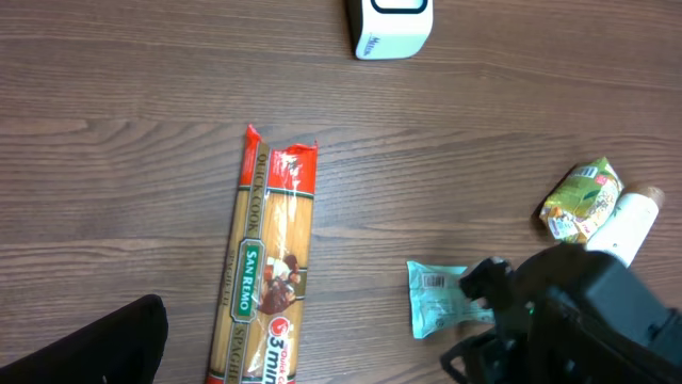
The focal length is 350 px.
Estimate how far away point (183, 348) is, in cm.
34.3
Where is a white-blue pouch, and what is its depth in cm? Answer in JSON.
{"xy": [443, 308], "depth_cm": 41.8}
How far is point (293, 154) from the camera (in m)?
0.372
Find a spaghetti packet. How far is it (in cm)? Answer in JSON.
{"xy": [257, 334], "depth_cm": 32.7}
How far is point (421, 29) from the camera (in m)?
0.407
